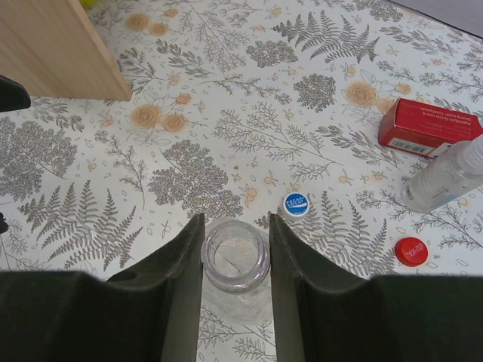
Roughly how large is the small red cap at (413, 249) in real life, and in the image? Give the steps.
Actual size ≈ 3.2 cm
Edge pixels: (397, 258), (425, 244)
Size in the image = √((425 − 397)² + (258 − 244)²) = 31 px
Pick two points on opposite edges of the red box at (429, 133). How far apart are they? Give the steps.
Actual size ≈ 5.6 cm
Edge pixels: (425, 155), (436, 106)
Size in the image = √((436 − 425)² + (155 − 106)²) = 50 px
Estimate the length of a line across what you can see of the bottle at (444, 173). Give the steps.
Actual size ≈ 4.1 cm
Edge pixels: (437, 159), (458, 197)
Size in the image = √((458 − 437)² + (197 − 159)²) = 43 px
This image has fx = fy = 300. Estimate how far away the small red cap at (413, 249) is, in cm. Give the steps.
Depth = focal length × actual size / size in the image = 300 × 3.2 / 31 = 31.0 cm
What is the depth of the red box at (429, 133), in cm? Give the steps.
Depth = focal length × actual size / size in the image = 300 × 5.6 / 50 = 33.6 cm
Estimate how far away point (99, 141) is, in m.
0.384
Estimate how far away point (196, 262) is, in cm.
11.0
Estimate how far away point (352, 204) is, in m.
0.337
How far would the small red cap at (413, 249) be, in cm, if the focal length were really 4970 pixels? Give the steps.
Depth = focal length × actual size / size in the image = 4970 × 3.2 / 31 = 513.0 cm
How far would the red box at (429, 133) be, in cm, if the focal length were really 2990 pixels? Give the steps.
Depth = focal length × actual size / size in the image = 2990 × 5.6 / 50 = 334.9 cm
